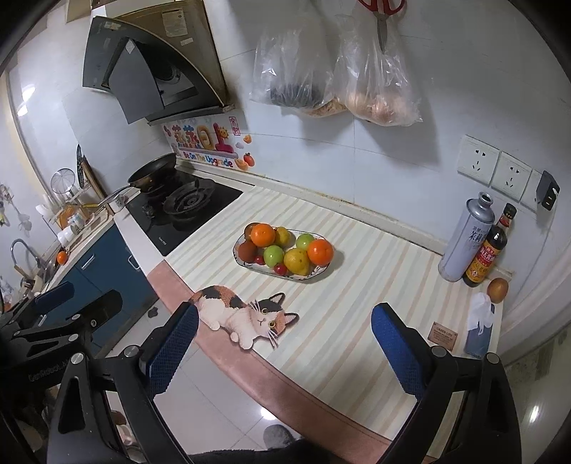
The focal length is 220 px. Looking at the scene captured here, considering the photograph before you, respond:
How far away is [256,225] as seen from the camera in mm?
577

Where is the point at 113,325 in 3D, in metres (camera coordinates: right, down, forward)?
(-1.297, 0.633, 1.220)

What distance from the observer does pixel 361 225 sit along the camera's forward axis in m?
0.648

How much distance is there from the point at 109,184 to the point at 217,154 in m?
0.786

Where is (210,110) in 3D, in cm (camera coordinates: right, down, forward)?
(-24.7, -44.7, 62.0)

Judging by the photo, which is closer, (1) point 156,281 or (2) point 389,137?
(2) point 389,137

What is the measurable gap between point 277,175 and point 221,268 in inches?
15.76

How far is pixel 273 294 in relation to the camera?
539 millimetres

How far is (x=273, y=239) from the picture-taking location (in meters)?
0.573

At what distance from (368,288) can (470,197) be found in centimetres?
34.2

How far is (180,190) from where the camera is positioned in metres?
0.923

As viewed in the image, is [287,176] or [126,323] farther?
[126,323]

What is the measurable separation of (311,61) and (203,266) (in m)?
0.615

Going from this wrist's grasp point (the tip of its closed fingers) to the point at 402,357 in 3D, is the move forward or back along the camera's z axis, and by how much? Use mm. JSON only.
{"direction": "back", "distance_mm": 52}

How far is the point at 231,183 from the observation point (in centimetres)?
95.5

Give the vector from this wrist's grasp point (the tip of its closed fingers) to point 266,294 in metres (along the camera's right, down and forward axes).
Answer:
(-0.045, 0.094, 0.412)

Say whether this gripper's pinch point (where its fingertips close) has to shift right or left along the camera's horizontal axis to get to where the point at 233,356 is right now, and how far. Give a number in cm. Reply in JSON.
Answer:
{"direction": "left", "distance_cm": 11.4}

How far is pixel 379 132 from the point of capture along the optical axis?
44.0 cm

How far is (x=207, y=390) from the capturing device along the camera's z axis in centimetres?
103.0

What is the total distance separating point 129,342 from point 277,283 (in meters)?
1.554

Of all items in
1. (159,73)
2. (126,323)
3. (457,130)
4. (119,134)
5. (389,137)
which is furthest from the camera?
(126,323)

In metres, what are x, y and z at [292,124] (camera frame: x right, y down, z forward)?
(0.026, -0.349, 0.584)

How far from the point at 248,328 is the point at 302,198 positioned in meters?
0.483

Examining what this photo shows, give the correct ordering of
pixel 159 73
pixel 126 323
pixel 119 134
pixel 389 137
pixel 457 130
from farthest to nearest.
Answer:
pixel 126 323 > pixel 119 134 > pixel 159 73 > pixel 389 137 > pixel 457 130

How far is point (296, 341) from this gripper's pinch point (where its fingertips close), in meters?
0.363

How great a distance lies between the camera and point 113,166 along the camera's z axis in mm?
1002

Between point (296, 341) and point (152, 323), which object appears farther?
point (152, 323)
